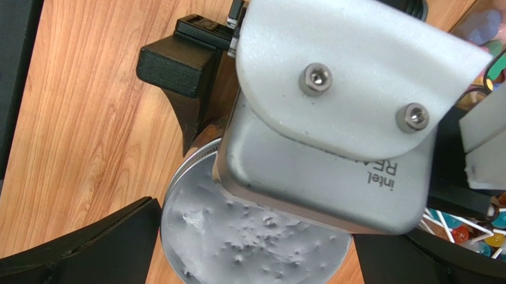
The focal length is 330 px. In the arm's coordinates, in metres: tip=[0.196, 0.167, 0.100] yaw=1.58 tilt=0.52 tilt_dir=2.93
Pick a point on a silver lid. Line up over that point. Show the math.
Silver lid: pixel (253, 258)
Going straight down, the gripper lands at: (253, 207)
Error right in the picture: about -0.001 m
Error up in the picture: about -0.020 m
Picture right, in the arm's axes = (cos(yaw), sin(yaw)) = (cos(1.58), sin(1.58)) = (-0.009, 1.000)
Picture up, in the arm's axes = (-sin(yaw), cos(yaw)) = (-1.000, -0.009)
Move = error right * picture right + error up * picture up = -0.001 * (-0.009, 1.000) + (-0.020) * (-1.000, -0.009) = (0.020, -0.001) m
New position = tip + move = (0.196, 0.167) + (0.020, -0.001) = (0.216, 0.166) m
Distance to move = sqrt(0.020^2 + (-0.001)^2) = 0.02002 m
Lined up to begin with (within 0.02 m)? 0.02002 >= 0.02, so no
